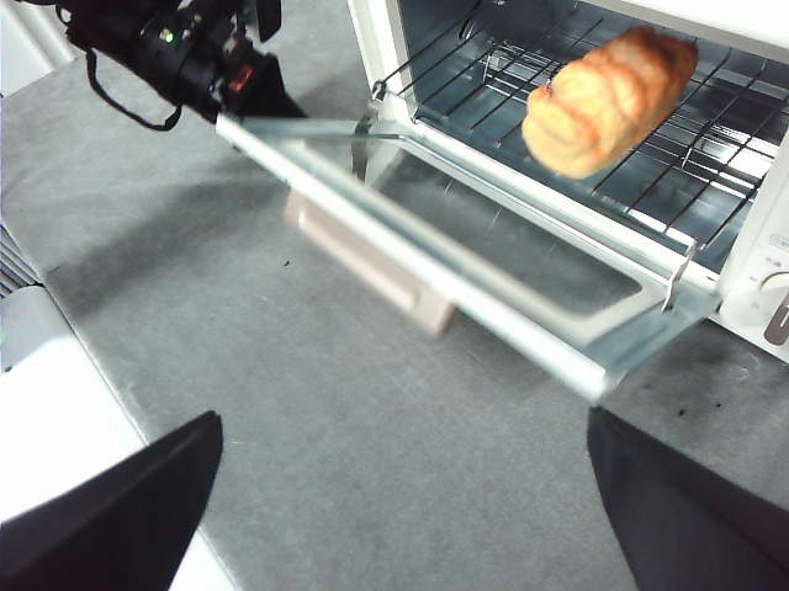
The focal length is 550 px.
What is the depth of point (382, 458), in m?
0.351
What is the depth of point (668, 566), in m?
0.091
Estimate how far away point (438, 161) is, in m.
0.479
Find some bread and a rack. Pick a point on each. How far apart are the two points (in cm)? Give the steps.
Bread: pixel (612, 95), depth: about 30.8 cm
Rack: pixel (686, 185), depth: about 41.3 cm
Difference across the image: about 9.8 cm
Depth difference = 41.3 - 30.8 = 10.5 cm
Distance = sqrt(difference across the image^2 + depth difference^2) = sqrt(9.8^2 + 10.5^2) = 14.4 cm
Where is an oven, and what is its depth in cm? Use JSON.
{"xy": [425, 191], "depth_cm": 48.0}
